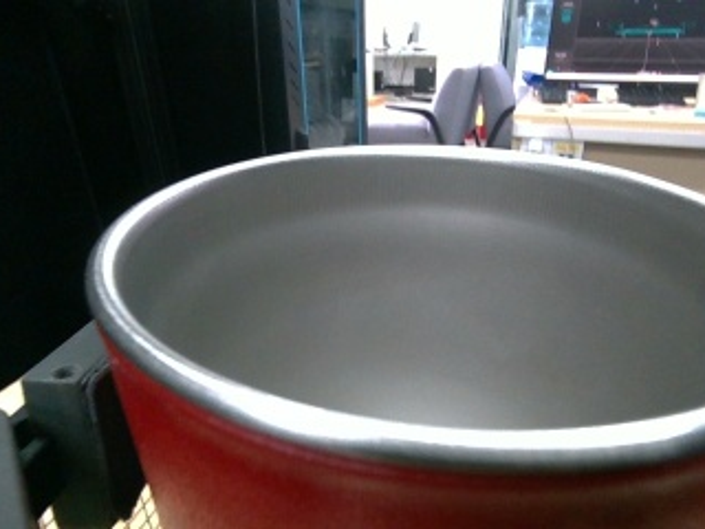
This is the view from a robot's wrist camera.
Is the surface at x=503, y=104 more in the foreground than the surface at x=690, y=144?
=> no
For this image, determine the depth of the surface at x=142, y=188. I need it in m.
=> ~1.39 metres
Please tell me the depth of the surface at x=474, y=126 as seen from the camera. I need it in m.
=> ~3.46 metres
